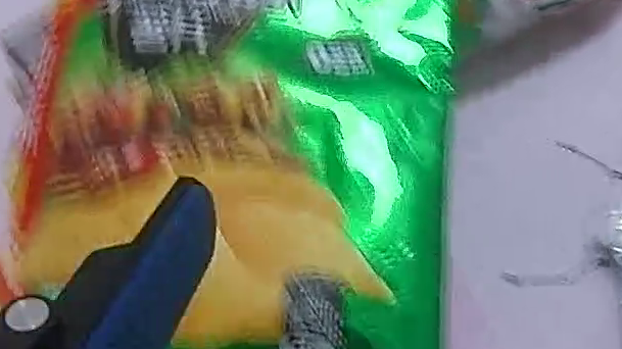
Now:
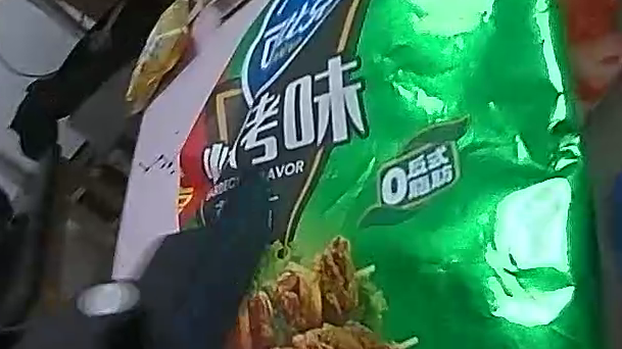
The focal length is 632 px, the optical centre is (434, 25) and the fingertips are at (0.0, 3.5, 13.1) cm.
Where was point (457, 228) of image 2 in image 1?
[364, 102]
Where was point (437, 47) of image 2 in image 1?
out of view
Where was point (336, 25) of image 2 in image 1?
out of view
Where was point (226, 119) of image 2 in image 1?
out of view
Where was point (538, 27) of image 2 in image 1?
[444, 11]
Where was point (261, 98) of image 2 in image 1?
out of view
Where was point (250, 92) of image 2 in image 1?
out of view
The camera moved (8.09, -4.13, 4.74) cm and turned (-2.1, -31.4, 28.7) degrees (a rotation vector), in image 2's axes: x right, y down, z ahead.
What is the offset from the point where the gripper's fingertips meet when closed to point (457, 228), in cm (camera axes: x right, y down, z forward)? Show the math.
Same point in image 1: (364, 102)
Lens distortion: small
Corrected for the turn = (364, 102) rotated by (2.1, 31.4, -28.7) degrees = (761, 20)
Disparity in x = 761 - 457 = 304 px
Pixels from centre = 761 - 434 = 327 px
Depth = (focal length * move right - pixels from centre * move ahead) / disparity = (632 * 8.09 - 327 * 4.74) / 304 = (5112.88 - 1549.98) / 304 = 3562.9 / 304 = 11.7 cm
Right of the camera = (x - centre x) * depth / focal length = (457 - 434) * 11.7 / 632 = 0.4 cm
Down from the camera = (y - centre y) * depth / focal length = (228 - 25) * 11.7 / 632 = 3.8 cm
From the fingertips = (right, down, depth) - fingertips = (0.4, 3.8, 11.7) - (0.0, 3.5, 13.1) = (0.4, 0.3, -1.4) cm
Would the fingertips close on that exact spot? yes
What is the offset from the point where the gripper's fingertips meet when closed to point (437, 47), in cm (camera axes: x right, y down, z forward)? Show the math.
Same point in image 1: out of view, so can't triangulate
Estimated depth ~ 14.8 cm
Right of the camera = (x - centre x) * depth / focal length = (437 - 434) * 14.8 / 632 = 0.1 cm
Down from the camera = (y - centre y) * depth / focal length = (47 - 25) * 14.8 / 632 = 0.5 cm
From the fingertips = (right, down, depth) - fingertips = (0.1, 0.5, 14.8) - (0.0, 3.5, 13.1) = (0.1, -3.0, 1.7) cm
Would the fingertips close on that exact spot? no
